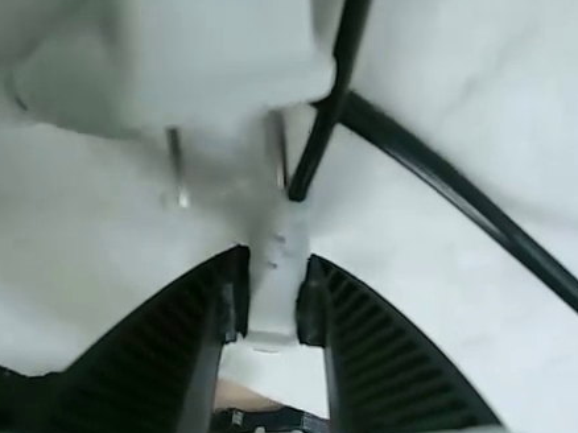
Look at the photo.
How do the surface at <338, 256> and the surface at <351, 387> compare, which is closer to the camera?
the surface at <351, 387>
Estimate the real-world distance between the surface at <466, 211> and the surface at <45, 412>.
2.9 inches
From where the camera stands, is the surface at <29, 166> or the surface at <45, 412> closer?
the surface at <45, 412>
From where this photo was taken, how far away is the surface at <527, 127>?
3.6 inches
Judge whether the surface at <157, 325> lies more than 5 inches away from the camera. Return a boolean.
false
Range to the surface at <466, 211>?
4.1 inches
